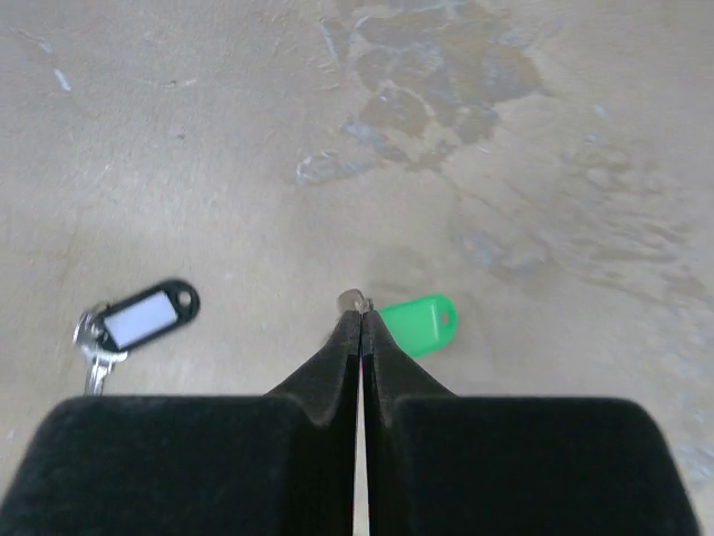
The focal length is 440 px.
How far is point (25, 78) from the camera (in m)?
0.182
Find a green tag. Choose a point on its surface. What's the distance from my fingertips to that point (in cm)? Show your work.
Where the fingertips would meet: pixel (361, 320), depth ≈ 15.0 cm
Green tag: pixel (420, 324), depth ≈ 19.7 cm
Ahead = object depth - fingertip depth = 19.7 - 15.0 = 4.7 cm
Right of the fingertips ≈ 2.6 cm
Down from the fingertips ≈ 0.7 cm
Distance = sqrt(ahead^2 + right^2 + down^2) = sqrt(4.7^2 + 2.6^2 + 0.7^2) = 5.4 cm
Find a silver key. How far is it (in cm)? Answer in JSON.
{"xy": [100, 360], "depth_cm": 19.8}
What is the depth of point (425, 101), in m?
0.192
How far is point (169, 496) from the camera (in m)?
0.030
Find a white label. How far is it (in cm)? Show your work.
Pixel: (142, 318)
Edge pixels: (110, 335), (171, 305)
Size in the image = sqrt((171 - 110)^2 + (335 - 305)^2) = 68 px
True size ≈ 3.0 cm
Distance from the camera = focal length * true size / size in the image = 440 * 3.0 / 68 = 19.4 cm
